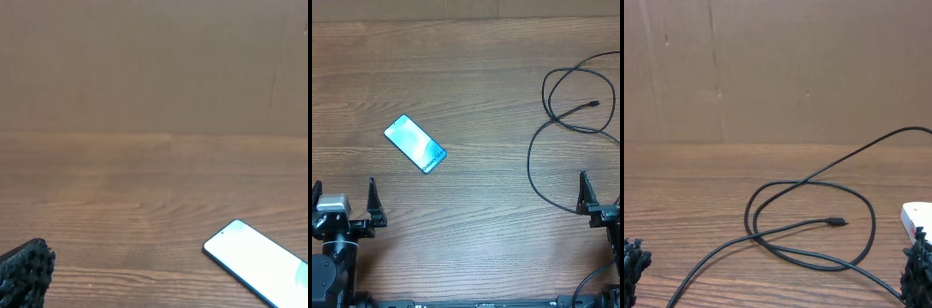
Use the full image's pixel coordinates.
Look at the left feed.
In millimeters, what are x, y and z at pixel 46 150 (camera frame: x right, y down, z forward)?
(-227, -8, 623)

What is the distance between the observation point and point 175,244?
368 mm

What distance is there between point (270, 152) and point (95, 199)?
1.166ft

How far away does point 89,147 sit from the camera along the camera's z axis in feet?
2.045

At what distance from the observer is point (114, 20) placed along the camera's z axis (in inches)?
21.89

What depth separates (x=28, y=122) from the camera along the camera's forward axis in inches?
27.43

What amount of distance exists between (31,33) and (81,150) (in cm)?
25.7

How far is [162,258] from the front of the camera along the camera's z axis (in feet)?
1.147

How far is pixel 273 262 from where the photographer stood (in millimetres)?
319

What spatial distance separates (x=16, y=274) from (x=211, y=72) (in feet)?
1.834

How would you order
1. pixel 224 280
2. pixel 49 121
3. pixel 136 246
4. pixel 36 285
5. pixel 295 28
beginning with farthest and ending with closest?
1. pixel 49 121
2. pixel 295 28
3. pixel 136 246
4. pixel 224 280
5. pixel 36 285

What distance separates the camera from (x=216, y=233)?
0.366m

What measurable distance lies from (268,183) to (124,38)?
1.301 ft

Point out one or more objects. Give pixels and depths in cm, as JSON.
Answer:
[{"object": "cardboard wall", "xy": [185, 63], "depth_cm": 57.5}, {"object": "phone", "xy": [258, 260], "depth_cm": 32.4}]

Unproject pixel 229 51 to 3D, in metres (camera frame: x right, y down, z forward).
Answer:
(0.152, -0.208, 0.551)

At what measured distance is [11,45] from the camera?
0.614 metres

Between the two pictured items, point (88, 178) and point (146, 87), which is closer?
point (88, 178)

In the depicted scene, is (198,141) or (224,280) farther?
(198,141)
